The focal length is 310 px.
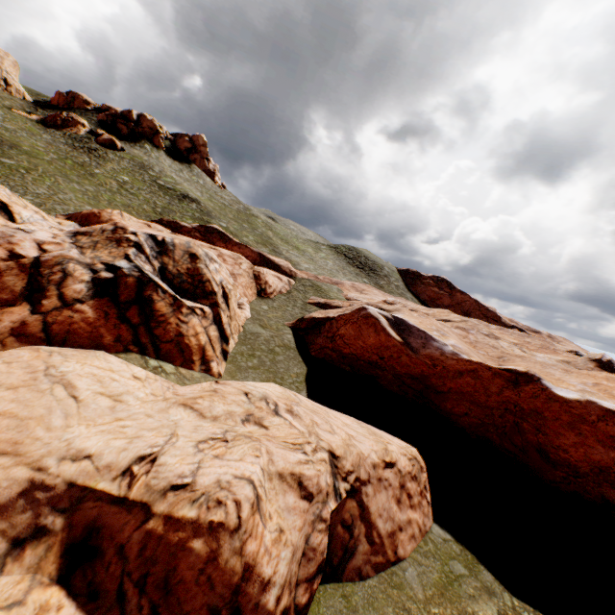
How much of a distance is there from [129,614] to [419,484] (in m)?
12.8

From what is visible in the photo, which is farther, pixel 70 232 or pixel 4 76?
pixel 4 76

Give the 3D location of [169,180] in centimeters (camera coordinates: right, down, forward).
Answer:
(-2297, -2121, 5122)

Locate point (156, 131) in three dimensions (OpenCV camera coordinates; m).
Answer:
(-28.62, -33.35, 58.16)

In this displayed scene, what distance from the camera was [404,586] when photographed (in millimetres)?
11617

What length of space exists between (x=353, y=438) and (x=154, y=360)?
33.4 ft

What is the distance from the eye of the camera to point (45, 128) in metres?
46.2

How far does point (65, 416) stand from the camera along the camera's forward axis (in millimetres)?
9422

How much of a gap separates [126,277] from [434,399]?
21.3 metres

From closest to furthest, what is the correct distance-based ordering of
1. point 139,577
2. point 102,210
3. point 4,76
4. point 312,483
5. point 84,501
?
point 139,577, point 84,501, point 312,483, point 102,210, point 4,76

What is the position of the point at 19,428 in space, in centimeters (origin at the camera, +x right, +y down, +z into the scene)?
(-807, 338, 862)

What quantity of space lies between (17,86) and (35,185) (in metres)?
44.6

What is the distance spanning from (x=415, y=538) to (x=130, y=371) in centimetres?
1419

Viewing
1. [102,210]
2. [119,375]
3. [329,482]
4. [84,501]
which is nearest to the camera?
[84,501]

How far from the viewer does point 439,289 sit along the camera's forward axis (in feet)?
214

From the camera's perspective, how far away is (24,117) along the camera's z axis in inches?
1795

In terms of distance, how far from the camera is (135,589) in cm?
683

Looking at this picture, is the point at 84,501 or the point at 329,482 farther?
the point at 329,482

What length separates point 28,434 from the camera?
8562 mm

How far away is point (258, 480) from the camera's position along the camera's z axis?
29.2 feet

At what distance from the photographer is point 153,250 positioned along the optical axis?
57.7 feet

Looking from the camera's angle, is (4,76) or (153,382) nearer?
(153,382)

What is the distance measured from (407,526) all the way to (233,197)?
65.5m
